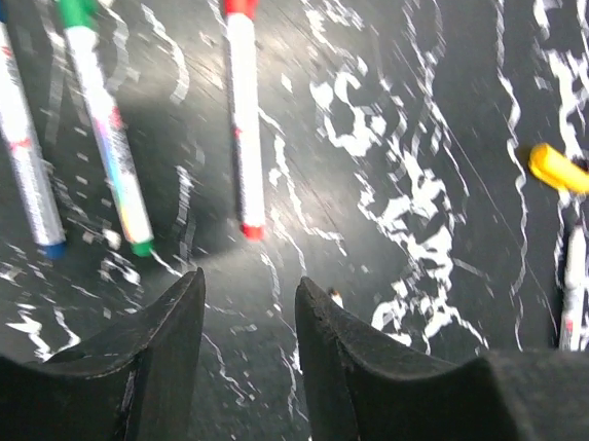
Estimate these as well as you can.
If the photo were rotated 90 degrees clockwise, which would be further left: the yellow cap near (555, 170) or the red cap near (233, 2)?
the yellow cap
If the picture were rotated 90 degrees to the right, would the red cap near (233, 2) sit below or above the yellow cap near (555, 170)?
above
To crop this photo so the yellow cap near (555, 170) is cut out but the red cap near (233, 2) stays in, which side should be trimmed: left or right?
right
